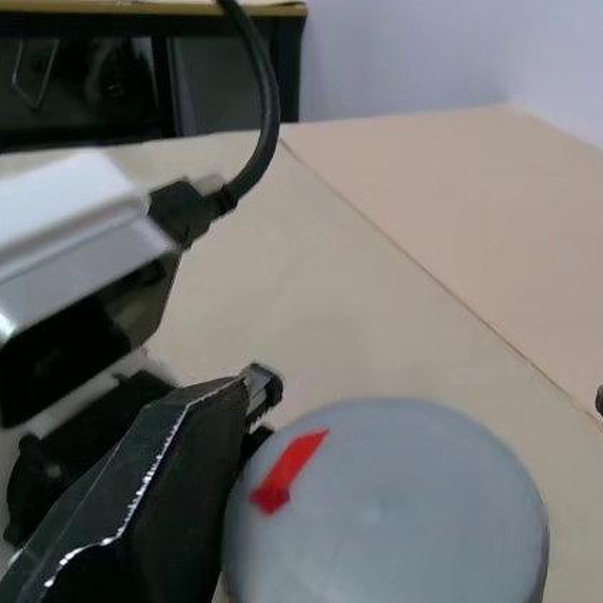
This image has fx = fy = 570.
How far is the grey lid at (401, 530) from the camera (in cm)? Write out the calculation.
Real size ≈ 4.8 cm
Edges: (239, 481), (545, 575)
Size in pixels = sqrt((545 - 239)^2 + (575 - 481)^2) = 320 px
Distance from the camera = focal length * real size / size in pixels = 570 * 4.8 / 320 = 8.6 cm
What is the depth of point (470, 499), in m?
0.084
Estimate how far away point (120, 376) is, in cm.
15.7
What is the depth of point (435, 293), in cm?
42.1
